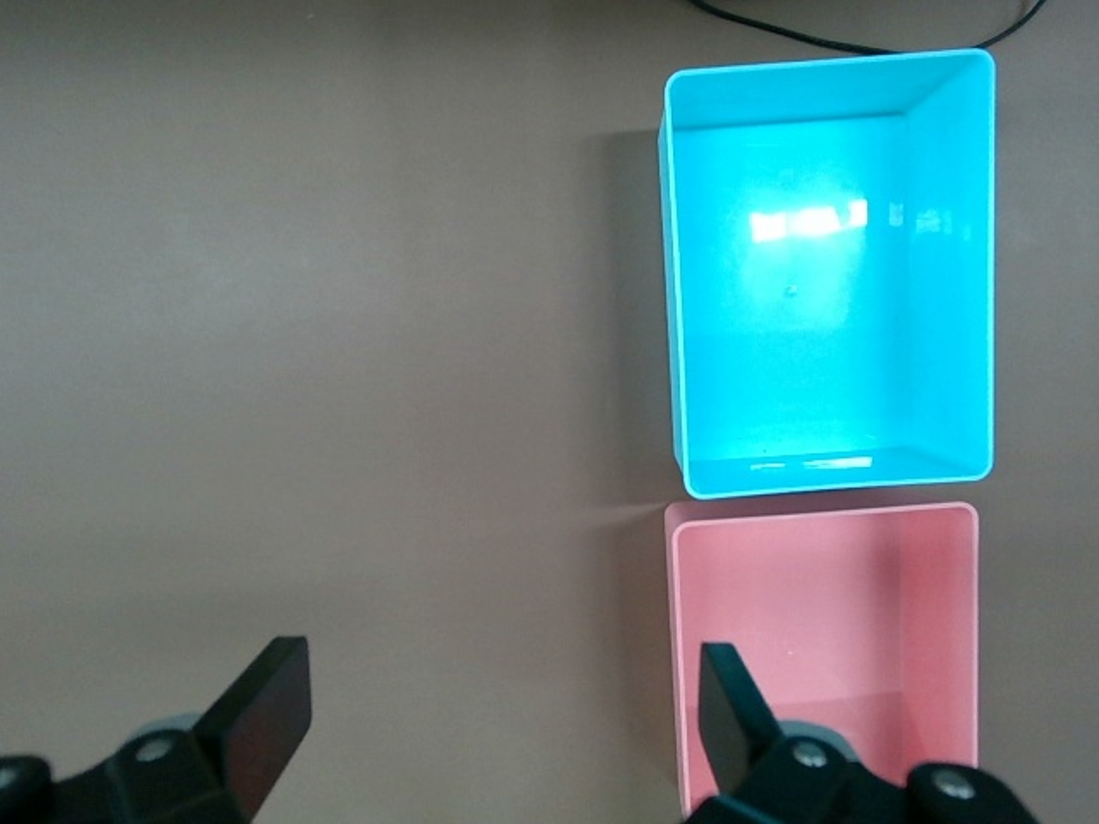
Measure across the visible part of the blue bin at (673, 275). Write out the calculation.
Physical span: about 24.9 cm
Edges: (666, 283), (994, 266)
Apparent span = sqrt((994 - 666)^2 + (283 - 266)^2) = 328 px
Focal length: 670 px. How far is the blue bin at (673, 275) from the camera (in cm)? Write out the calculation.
Distance = focal length * physical span / apparent span = 670 * 24.9 / 328 = 50.9 cm
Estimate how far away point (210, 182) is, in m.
0.592
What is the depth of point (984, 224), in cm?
50.0
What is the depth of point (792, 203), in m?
0.593
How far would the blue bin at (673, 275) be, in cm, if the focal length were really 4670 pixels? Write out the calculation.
Distance = focal length * physical span / apparent span = 4670 * 24.9 / 328 = 354.5 cm
